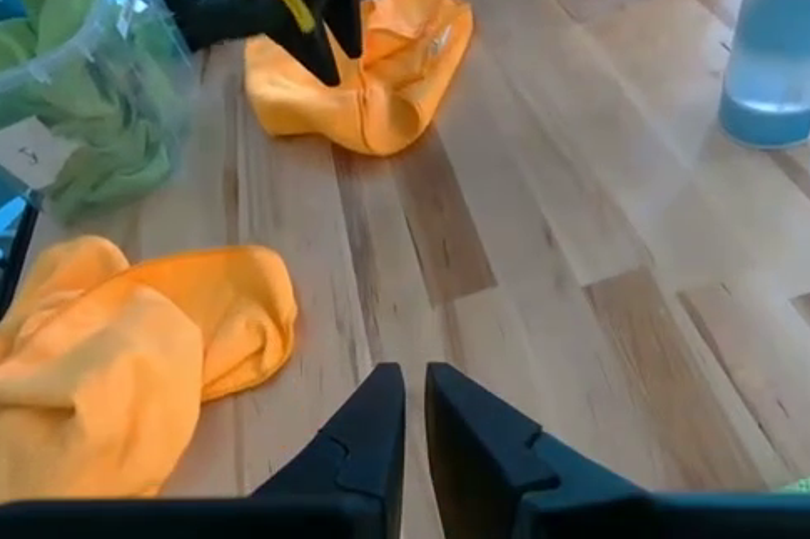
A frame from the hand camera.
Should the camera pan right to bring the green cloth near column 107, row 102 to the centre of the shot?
no
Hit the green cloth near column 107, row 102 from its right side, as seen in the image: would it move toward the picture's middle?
no
